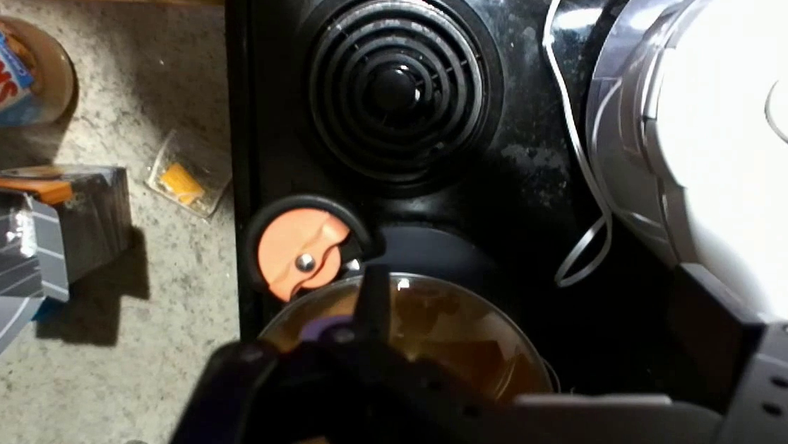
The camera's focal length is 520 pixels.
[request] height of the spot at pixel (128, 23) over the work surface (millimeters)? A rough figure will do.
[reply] 0 mm
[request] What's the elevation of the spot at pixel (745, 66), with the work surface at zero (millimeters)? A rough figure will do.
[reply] 262 mm
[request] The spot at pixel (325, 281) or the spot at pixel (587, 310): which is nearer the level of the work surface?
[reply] the spot at pixel (587, 310)
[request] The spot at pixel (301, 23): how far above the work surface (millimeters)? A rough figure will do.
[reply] 44 mm
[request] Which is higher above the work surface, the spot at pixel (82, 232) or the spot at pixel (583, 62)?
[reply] the spot at pixel (82, 232)
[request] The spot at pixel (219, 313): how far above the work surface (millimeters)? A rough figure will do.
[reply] 0 mm
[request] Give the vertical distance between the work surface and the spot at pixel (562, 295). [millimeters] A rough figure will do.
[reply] 32 mm
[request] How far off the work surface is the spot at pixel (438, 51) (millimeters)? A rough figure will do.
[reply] 49 mm
